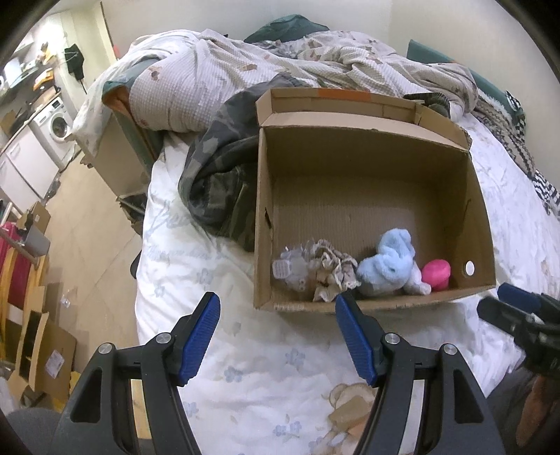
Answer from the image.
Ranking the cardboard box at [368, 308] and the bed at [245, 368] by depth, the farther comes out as the bed.
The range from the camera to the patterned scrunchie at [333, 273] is 219 mm.
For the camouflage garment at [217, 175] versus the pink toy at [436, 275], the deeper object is the camouflage garment.
